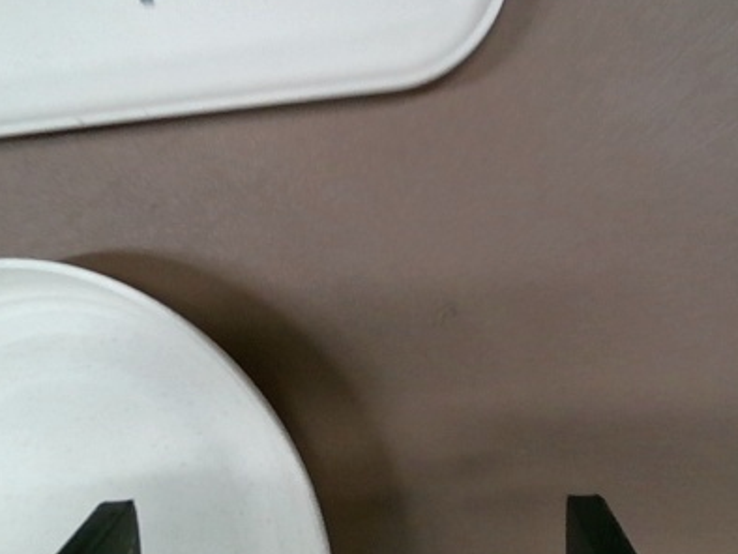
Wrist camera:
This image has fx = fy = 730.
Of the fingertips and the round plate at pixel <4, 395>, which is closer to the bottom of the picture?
the fingertips
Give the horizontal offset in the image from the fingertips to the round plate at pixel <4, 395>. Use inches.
5.0 in to the left
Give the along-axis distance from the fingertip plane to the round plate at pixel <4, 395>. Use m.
0.089 m
